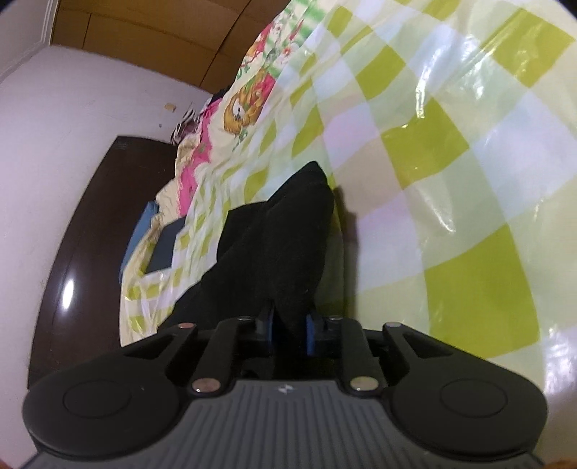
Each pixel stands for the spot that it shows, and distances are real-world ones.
> How distant is the point at 403,366 from the point at 474,108?
around 148mm
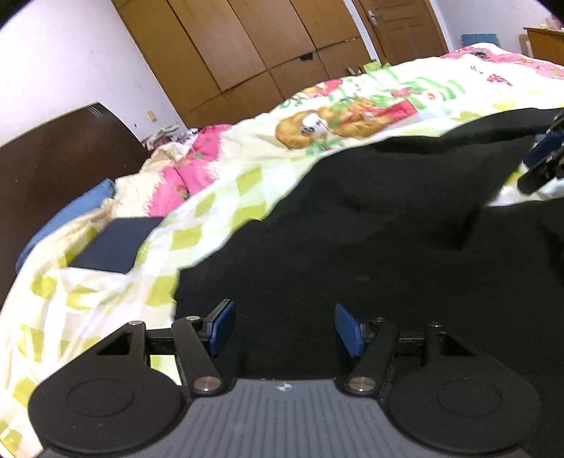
> How distant is the point at 290,285 from the point at 494,246?
around 167mm
